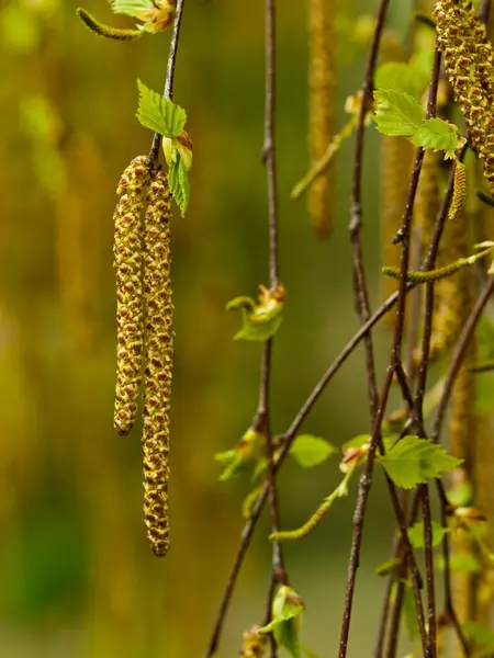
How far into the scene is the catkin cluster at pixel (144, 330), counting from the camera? 22.9 cm
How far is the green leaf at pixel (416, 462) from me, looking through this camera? 25.2 cm
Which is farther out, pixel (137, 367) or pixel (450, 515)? pixel (450, 515)
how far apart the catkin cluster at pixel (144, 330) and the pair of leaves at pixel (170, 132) 3.1 cm
